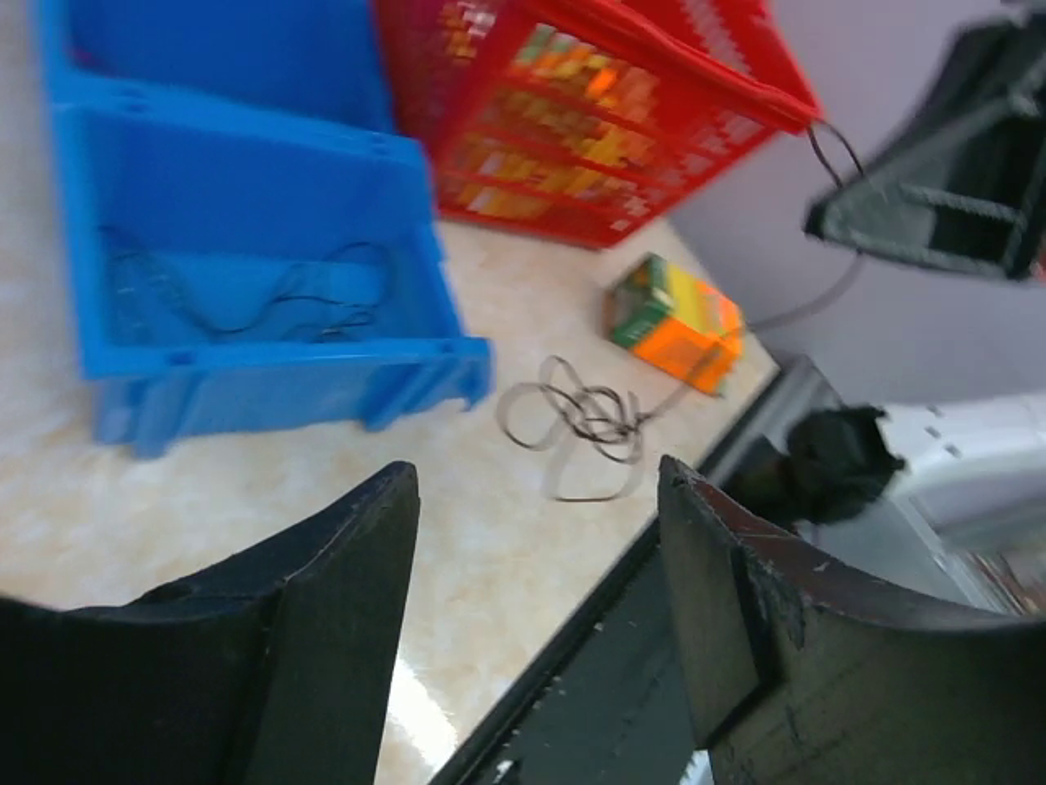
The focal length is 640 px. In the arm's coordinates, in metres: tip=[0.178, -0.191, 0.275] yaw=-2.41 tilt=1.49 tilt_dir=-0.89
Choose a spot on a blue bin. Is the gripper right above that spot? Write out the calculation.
Blue bin: pixel (259, 287)
Spot straight below the gripper: (267, 669)
Gap right in the image: about -0.065 m
Gap up in the image: about 0.233 m
Image right, in the arm's axes = (cos(yaw), sin(yaw)) = (cos(-2.41), sin(-2.41)) = (-0.744, -0.668)
Image up, in the arm's axes = (-sin(yaw), cos(yaw)) = (0.668, -0.744)
Move = gap right * image right + gap up * image up = -0.065 * (-0.744, -0.668) + 0.233 * (0.668, -0.744) = (0.204, -0.130) m
New position = tip + move = (0.178, -0.191) + (0.204, -0.130) = (0.382, -0.321) m
Distance to move = sqrt(0.204^2 + (-0.130)^2) = 0.242 m
Lined up (within 0.02 m)? 0.242 >= 0.02, so no
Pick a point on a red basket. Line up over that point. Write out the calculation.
Red basket: pixel (567, 118)
Spot straight below the gripper: (267, 669)
Gap right in the image: about 0.092 m
Gap up in the image: about 0.369 m
Image right, in the arm's axes = (cos(yaw), sin(yaw)) = (cos(-2.41), sin(-2.41)) = (-0.744, -0.668)
Image up, in the arm's axes = (-sin(yaw), cos(yaw)) = (0.668, -0.744)
Move = gap right * image right + gap up * image up = 0.092 * (-0.744, -0.668) + 0.369 * (0.668, -0.744) = (0.178, -0.336) m
New position = tip + move = (0.178, -0.191) + (0.178, -0.336) = (0.356, -0.527) m
Distance to move = sqrt(0.178^2 + (-0.336)^2) = 0.380 m
Lined up before the move (within 0.02 m)? 0.380 >= 0.02, so no
